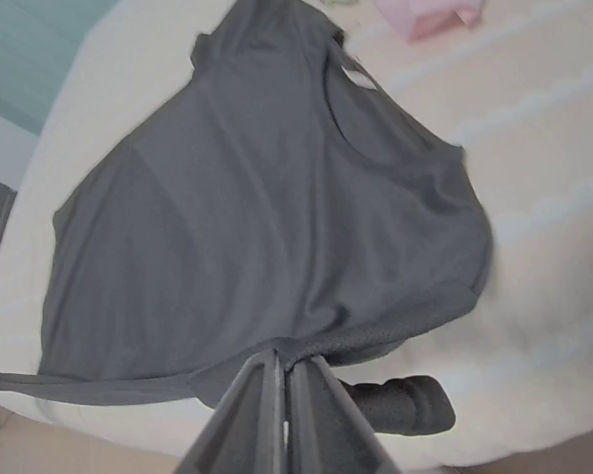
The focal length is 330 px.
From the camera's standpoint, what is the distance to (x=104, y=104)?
0.619 m

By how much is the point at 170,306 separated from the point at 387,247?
0.216 metres

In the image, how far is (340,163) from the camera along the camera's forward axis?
0.261 meters

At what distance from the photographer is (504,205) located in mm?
193

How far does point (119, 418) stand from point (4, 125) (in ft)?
8.669

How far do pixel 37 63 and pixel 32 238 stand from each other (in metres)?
1.760

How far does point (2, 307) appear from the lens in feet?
2.011

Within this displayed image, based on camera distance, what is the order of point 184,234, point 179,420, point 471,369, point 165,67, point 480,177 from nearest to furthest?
point 471,369, point 480,177, point 179,420, point 184,234, point 165,67

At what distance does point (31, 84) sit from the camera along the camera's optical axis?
1.666m

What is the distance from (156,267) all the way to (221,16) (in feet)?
1.385

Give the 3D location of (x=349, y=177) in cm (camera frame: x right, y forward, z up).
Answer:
(4.2, 25.2, 4.5)

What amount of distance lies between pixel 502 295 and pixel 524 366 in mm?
44

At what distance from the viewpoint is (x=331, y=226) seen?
0.248 m

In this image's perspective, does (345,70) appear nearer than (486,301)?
No

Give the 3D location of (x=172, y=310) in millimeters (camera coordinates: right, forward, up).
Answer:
(-121, 311, -75)

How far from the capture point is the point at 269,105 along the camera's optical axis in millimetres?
325

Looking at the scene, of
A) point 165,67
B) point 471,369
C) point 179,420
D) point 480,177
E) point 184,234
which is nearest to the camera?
point 471,369

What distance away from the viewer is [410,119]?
0.237 m

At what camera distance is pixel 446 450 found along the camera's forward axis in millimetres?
180

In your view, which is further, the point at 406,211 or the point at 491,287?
the point at 406,211

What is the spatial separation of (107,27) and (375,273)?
131.0cm

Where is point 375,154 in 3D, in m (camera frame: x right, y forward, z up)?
(0.062, 0.247, 0.063)

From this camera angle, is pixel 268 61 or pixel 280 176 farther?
pixel 268 61
